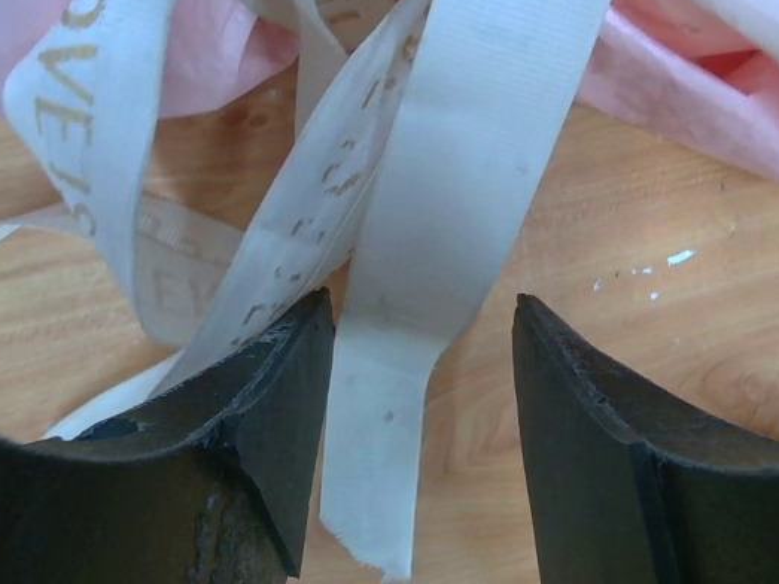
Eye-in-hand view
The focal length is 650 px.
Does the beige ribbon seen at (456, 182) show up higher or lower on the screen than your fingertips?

The beige ribbon seen at (456, 182) is higher in the picture.

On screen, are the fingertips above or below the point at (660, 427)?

In the frame, the fingertips are above the point at (660, 427).

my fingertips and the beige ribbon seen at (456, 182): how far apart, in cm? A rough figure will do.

The straight-line distance between the gripper tips and the beige ribbon seen at (456, 182) is 5 cm.

